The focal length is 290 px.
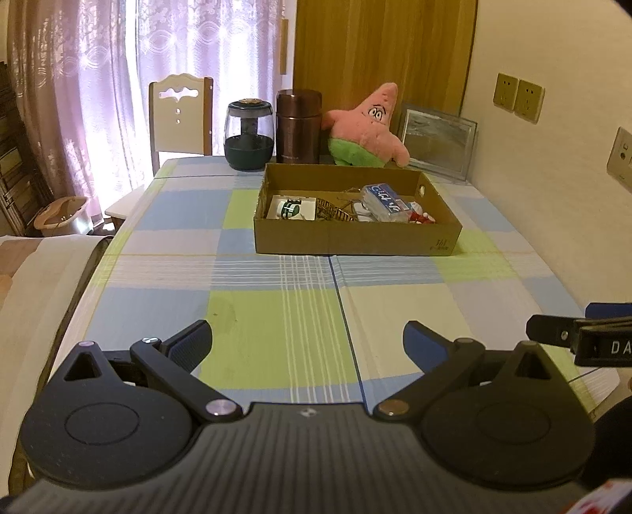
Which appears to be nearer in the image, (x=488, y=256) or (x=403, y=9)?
(x=488, y=256)

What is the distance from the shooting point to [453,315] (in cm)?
37.8

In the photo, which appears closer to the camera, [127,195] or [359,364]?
[359,364]

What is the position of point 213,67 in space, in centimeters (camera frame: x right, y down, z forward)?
(-49.9, -96.3, 127.6)

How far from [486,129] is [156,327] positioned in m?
0.85

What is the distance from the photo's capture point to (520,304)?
39.3cm

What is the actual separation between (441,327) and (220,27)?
1609 mm

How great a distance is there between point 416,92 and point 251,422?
861mm

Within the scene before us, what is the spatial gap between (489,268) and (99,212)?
6.918ft

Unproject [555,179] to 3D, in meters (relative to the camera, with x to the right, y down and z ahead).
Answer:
(0.511, -0.150, 0.439)

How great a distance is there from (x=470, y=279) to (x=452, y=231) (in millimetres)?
85

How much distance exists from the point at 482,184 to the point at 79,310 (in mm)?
927

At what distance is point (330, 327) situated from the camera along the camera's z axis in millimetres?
360

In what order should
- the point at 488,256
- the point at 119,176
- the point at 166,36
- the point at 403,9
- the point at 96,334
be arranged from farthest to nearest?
the point at 119,176, the point at 166,36, the point at 403,9, the point at 488,256, the point at 96,334

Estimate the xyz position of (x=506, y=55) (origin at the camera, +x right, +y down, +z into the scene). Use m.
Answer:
(0.497, -0.492, 0.493)

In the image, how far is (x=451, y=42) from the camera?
601 millimetres

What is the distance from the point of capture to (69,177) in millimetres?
1435

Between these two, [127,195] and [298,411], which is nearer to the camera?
[298,411]

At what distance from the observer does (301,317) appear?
14.60 inches

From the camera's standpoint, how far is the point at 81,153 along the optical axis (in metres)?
1.35

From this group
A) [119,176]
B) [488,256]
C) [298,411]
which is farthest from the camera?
[119,176]

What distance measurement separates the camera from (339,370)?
312 millimetres

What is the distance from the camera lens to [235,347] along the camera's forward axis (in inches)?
12.78
